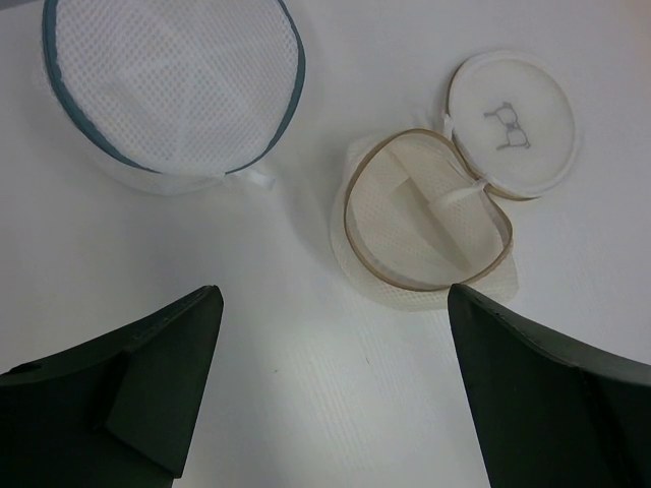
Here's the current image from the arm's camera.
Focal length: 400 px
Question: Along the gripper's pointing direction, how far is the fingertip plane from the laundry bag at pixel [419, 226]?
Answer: Something like 16.5 cm.

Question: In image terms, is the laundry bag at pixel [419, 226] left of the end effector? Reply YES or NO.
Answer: NO

